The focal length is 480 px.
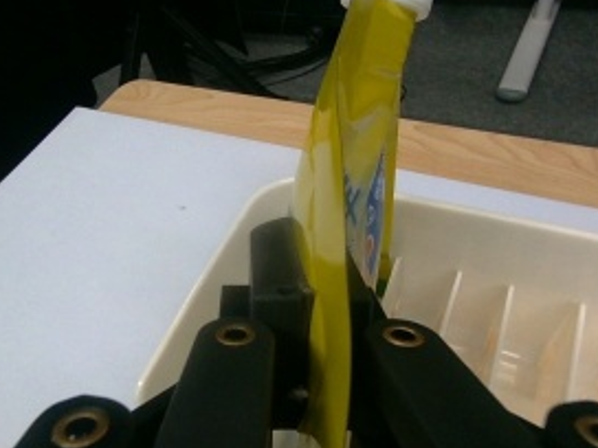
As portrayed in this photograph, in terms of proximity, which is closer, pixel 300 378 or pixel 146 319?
pixel 300 378

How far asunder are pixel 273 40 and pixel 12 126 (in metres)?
1.016

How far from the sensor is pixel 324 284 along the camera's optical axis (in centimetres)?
7.9

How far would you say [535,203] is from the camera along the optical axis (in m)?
0.331

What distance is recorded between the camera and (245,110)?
17.81 inches

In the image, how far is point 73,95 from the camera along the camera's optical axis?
4.167 feet

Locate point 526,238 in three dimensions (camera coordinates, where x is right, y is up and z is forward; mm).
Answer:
(90, -6, 202)

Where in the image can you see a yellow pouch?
[344,229]

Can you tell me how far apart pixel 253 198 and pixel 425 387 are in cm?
17.6

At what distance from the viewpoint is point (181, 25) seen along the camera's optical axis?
53.17 inches

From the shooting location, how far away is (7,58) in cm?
104.8

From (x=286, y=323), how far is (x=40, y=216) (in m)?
0.355

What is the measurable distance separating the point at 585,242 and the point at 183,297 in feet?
0.715

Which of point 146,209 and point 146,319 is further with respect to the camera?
point 146,209

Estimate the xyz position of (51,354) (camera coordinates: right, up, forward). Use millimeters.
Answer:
(-158, -84, 287)

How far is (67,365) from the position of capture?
0.923ft

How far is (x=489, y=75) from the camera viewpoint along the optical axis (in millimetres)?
1531

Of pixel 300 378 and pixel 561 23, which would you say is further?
pixel 561 23
